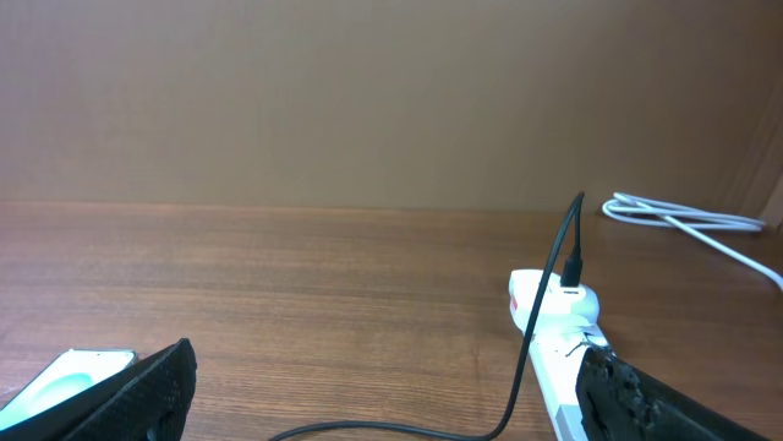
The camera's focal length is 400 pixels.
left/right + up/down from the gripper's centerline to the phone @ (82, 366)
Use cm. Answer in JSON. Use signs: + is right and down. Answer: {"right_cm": -25.5, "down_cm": 17.6}
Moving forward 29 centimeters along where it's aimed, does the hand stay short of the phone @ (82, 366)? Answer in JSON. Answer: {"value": false}
